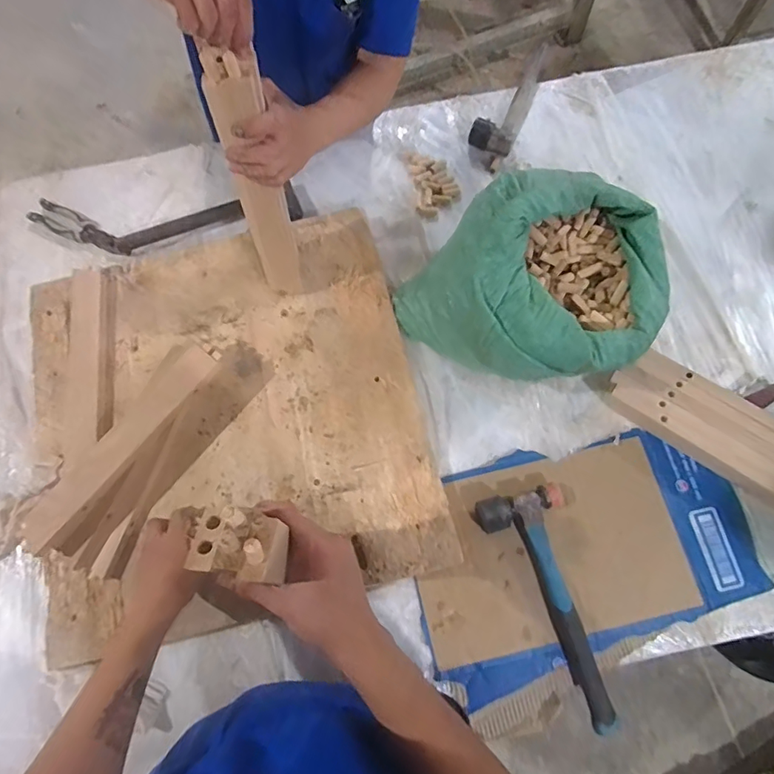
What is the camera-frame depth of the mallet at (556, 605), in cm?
66.7
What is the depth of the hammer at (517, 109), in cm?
92.9
